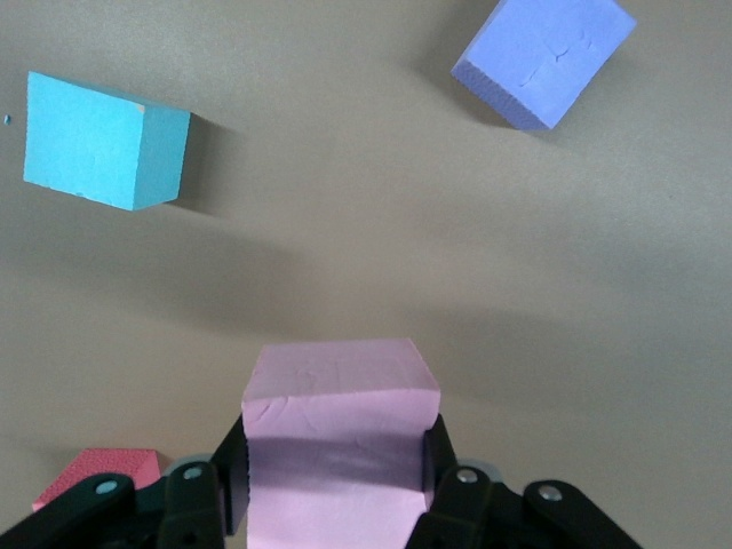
In a 1x2 grid whose cells are indexed by decreasing x, which cell contains the purple block @ (x=544, y=58), column 1 or column 0?
Answer:
column 0
From the camera's view, is the claim 'the pink block @ (x=340, y=440) is not left of the cyan cube @ (x=105, y=140)' mistaken?
Answer:
no
To drag the purple block @ (x=544, y=58) toward the middle of the image, which side of it do you hold, right or left?
Answer:
left
Sorting by position in the frame with the lowest in the image listed first, which of the cyan cube @ (x=105, y=140) or the pink block @ (x=340, y=440) comes first?
Answer:
the pink block
If the image were rotated 180 degrees, which side of the pink block @ (x=340, y=440) would the cyan cube @ (x=105, y=140) be on, right or left?
Answer:
right
